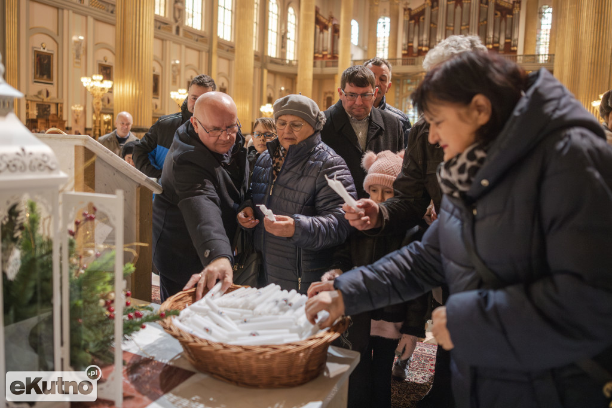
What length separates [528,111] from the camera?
0.97m

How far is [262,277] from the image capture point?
7.77 ft

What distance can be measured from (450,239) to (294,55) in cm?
2307

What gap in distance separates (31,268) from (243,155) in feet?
4.59

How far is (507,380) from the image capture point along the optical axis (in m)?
1.08

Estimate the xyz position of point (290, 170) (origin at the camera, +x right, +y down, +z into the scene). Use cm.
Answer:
(-6, -14, 209)

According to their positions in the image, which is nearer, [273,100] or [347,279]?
[347,279]

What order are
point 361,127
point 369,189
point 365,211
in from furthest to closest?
point 361,127 → point 369,189 → point 365,211

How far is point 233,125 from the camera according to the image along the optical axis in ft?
6.99

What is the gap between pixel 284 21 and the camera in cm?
2188

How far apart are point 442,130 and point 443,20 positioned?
2309cm

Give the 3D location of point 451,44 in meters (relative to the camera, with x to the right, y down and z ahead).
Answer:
(0.53, -0.58, 1.80)

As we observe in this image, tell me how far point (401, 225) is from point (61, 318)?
1287mm

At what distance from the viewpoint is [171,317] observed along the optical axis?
132cm

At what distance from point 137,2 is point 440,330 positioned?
1139cm

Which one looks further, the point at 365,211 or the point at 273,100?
the point at 273,100

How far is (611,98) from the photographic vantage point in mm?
2695

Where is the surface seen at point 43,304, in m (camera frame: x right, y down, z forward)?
(-0.54, 0.20, 1.02)

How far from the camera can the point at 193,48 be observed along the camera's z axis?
56.2ft

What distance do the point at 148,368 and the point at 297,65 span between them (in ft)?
72.0

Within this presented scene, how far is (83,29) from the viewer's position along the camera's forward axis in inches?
502

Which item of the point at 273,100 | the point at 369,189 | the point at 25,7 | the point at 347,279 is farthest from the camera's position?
the point at 273,100

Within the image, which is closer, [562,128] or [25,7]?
[562,128]
